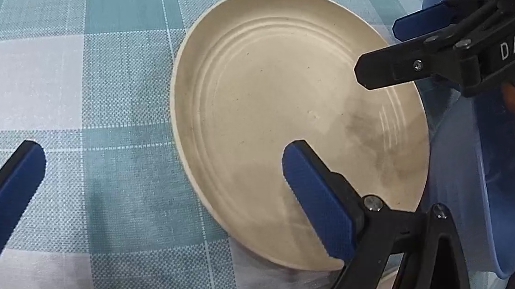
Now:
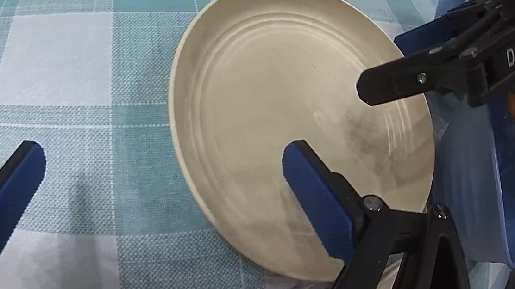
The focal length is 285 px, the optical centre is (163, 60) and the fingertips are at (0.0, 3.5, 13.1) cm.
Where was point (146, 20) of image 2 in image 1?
[116, 41]
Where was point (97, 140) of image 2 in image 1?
[68, 163]
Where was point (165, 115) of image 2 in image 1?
[138, 137]
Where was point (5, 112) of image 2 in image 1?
out of view
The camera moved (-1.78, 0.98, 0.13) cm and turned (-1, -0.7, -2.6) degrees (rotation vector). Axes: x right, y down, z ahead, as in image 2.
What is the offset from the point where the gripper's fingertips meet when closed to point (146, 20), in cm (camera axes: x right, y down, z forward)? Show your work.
Match in image 1: (116, 41)
Lens distortion: small
Corrected for the turn = (116, 41) rotated by (1, 0.7, 2.6) degrees = (121, 34)
Shift in x = 121 - 146 = -25 px
Pixels from centre = 121 - 163 = -42 px
Depth = (focal length · move right - pixels from centre · move ahead) / shift = (285 · (-1.78) - (-42) · 0.13) / (-25) = (-507.3 - (-5.46)) / (-25) = -501.84 / (-25) = 20.1 cm
Right of the camera = (x - centre x) · depth / focal length = (146 - 163) · 20.1 / 285 = -1.2 cm
Down from the camera = (y - centre y) · depth / focal length = (20 - 60) · 20.1 / 285 = -2.8 cm
Offset = (right, down, depth) - fingertips = (-1.2, -2.8, 20.1) - (0.0, 3.5, 13.1) = (-1.2, -6.3, 7.0) cm
Between the fingers? no
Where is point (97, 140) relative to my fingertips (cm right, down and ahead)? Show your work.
Match in image 1: (68, 163)
Lens distortion: too large to triangulate
Estimated depth ≈ 14.7 cm
Right of the camera ≈ -3.6 cm
Down from the camera ≈ 4.4 cm
Offset = (right, down, depth) - fingertips = (-3.6, 4.4, 14.7) - (0.0, 3.5, 13.1) = (-3.6, 0.9, 1.6) cm
Between the fingers? maybe
